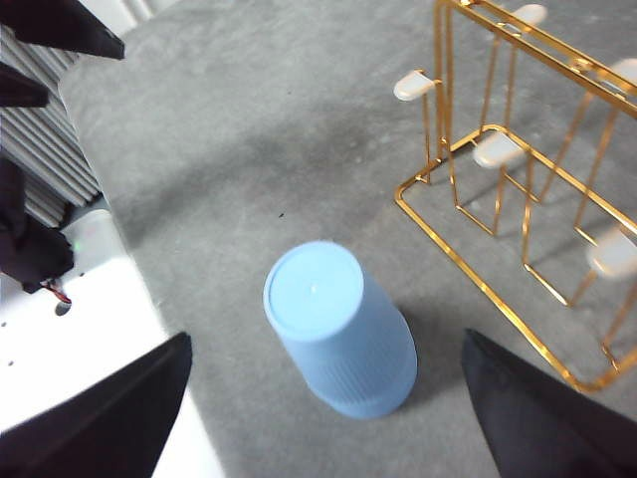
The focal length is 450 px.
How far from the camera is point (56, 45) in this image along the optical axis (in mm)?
283

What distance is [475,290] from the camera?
36.7 cm

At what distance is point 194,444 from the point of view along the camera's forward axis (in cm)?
36.1

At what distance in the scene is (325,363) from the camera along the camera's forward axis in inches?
9.84

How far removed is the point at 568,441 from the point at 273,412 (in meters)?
0.312

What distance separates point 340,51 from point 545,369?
1.400ft

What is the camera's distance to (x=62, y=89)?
681mm

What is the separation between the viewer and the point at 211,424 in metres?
0.365

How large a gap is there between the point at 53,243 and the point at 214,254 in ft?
0.576

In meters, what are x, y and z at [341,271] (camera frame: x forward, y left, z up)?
(0.239, -0.008, -0.018)

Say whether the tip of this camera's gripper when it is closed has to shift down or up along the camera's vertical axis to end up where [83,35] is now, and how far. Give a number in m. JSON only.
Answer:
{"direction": "up", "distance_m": 0.157}

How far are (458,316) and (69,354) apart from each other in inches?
14.35

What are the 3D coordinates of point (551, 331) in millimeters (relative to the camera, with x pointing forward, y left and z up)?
(337, -168, -70)

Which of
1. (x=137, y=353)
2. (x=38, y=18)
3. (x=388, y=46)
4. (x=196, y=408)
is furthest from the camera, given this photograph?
(x=388, y=46)

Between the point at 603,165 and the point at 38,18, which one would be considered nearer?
the point at 38,18

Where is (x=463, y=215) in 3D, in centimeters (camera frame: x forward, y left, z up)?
(40.5, -12.3, 2.0)

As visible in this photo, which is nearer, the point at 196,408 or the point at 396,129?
the point at 196,408

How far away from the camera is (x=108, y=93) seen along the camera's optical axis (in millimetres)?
642

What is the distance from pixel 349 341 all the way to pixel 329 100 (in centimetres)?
35.4

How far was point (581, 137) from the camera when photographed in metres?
0.414

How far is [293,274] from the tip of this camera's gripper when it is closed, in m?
0.125

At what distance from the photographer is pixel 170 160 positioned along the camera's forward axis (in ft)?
1.764

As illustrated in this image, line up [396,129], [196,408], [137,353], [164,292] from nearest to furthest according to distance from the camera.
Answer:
[196,408]
[137,353]
[164,292]
[396,129]

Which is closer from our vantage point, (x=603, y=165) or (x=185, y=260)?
(x=603, y=165)

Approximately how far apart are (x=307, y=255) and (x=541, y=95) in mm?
339

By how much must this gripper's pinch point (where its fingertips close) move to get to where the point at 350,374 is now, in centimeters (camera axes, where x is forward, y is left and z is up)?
(14.4, -1.4, -5.2)

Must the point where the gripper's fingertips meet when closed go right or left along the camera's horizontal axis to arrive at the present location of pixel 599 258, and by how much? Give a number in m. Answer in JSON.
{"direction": "right", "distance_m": 0.121}
